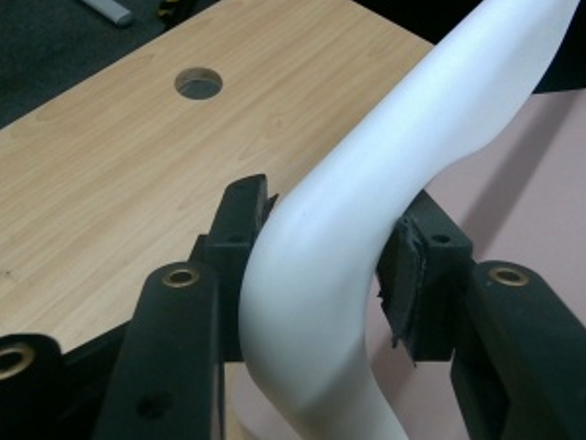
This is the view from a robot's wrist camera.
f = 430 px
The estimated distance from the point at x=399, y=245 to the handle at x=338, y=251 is 1.5 cm.
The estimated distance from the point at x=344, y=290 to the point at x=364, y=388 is 2.9 cm.
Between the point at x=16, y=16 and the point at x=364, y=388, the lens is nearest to the point at x=364, y=388.
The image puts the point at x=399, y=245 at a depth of 9.2 cm.
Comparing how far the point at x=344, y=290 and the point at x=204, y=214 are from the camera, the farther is the point at x=204, y=214.
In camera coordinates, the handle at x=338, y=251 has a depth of 8.7 cm.
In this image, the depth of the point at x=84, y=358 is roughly 6.9 cm.
